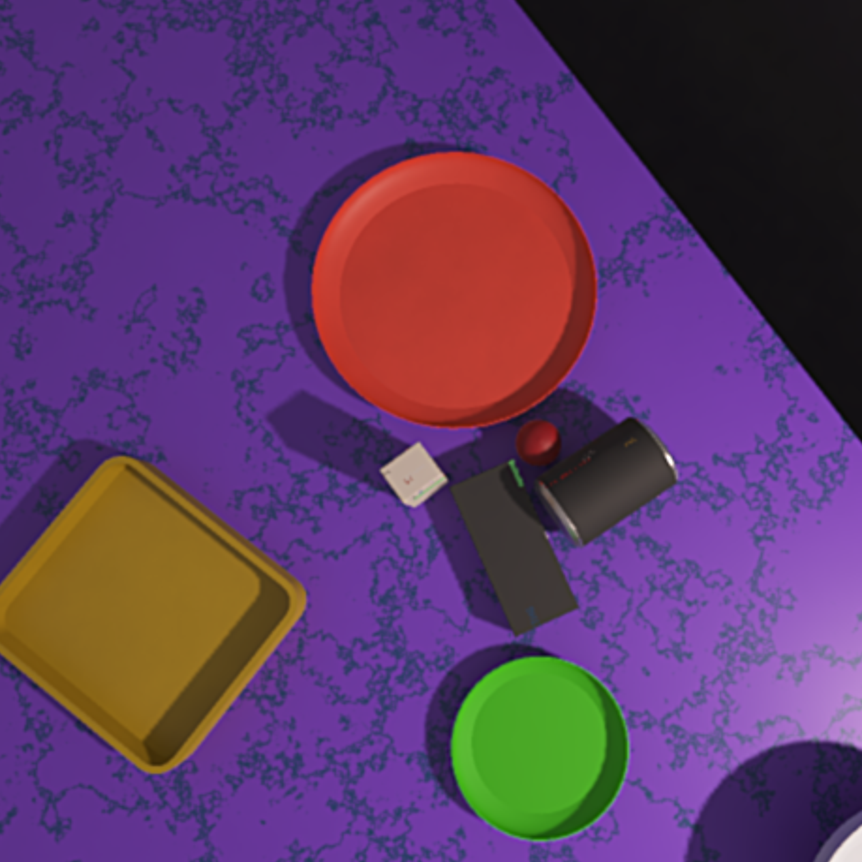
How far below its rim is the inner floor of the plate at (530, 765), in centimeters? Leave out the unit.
1.6
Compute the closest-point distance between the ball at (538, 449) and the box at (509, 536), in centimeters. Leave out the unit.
0.8
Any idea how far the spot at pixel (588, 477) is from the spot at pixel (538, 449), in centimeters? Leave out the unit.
5.8
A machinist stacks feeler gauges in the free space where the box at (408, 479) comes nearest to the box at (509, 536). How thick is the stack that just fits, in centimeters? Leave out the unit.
0.7
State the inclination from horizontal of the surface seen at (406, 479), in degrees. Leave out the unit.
0
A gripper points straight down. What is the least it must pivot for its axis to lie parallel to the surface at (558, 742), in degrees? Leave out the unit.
90
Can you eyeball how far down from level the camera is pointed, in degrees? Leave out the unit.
81
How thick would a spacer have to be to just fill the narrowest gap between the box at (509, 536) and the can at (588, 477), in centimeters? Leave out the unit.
0.7
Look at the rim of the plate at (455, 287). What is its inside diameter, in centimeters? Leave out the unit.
26.5
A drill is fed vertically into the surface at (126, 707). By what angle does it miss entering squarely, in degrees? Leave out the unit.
0
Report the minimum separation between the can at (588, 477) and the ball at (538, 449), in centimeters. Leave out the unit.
0.7
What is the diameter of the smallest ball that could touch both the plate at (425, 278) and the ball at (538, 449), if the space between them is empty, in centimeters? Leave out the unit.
1.1
